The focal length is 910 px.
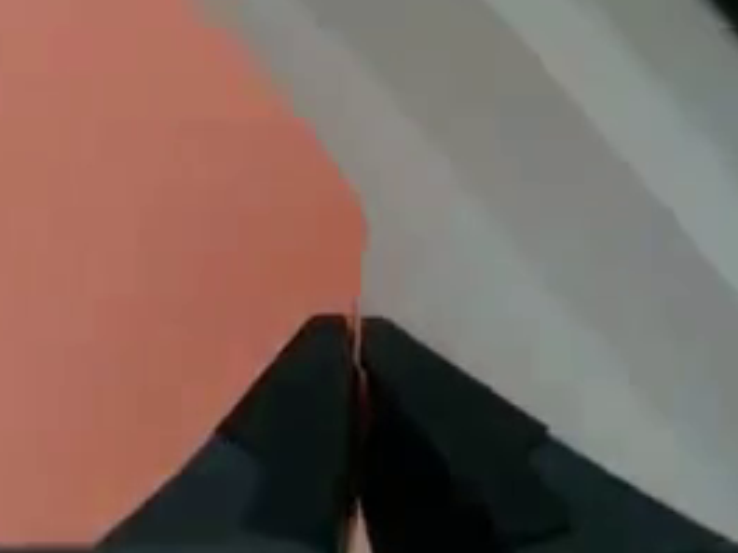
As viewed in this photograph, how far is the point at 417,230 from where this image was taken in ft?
0.688

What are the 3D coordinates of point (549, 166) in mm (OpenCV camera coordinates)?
(42, -26, 219)

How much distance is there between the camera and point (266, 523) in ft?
0.200

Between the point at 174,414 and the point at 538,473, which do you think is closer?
the point at 538,473

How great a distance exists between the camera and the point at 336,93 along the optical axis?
0.672ft

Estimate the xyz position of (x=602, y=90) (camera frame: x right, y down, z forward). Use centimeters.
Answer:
(5.5, -4.5, 22.2)

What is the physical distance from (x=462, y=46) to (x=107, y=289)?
0.099m

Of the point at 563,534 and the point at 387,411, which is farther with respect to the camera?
the point at 387,411

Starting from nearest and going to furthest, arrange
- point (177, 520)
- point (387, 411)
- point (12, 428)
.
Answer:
point (177, 520) → point (387, 411) → point (12, 428)

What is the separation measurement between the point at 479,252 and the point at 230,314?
60mm

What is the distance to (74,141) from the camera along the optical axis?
186 mm

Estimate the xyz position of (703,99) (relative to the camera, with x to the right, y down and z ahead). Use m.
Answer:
(0.081, -0.044, 0.229)

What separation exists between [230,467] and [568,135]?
0.556ft

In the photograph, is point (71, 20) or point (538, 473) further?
point (71, 20)

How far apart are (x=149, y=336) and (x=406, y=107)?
0.078m

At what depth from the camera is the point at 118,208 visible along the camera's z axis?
18.8cm

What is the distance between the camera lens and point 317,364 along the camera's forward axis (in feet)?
0.294

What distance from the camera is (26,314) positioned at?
0.181 m

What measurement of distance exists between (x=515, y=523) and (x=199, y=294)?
0.448 feet

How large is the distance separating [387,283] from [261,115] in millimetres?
47

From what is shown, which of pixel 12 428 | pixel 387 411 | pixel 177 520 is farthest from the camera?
pixel 12 428

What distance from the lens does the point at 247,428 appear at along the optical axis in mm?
75

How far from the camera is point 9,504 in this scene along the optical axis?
17.9 centimetres
